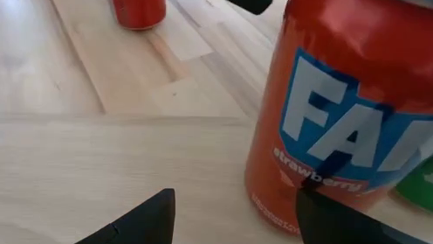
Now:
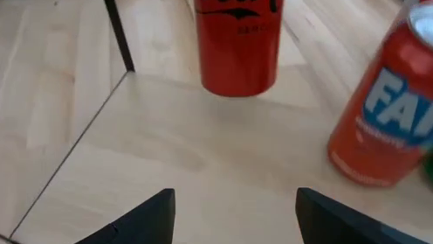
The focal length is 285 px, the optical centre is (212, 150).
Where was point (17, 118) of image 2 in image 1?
out of view
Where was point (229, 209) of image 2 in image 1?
out of view
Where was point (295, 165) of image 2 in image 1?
[204, 223]
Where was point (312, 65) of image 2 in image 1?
[221, 54]
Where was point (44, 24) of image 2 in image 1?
out of view
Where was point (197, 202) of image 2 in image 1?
out of view
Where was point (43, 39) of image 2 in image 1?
out of view
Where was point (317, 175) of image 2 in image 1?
[239, 231]
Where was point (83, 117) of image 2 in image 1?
out of view
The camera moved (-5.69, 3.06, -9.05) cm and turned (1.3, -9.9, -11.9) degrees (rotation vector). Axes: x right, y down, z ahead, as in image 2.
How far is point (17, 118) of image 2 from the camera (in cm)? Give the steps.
Same point in image 1: out of view, so can't triangulate
Depth by eye ≈ 33.3 cm
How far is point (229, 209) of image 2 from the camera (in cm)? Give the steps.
Same point in image 1: out of view, so can't triangulate
Depth by eye ≈ 21.8 cm
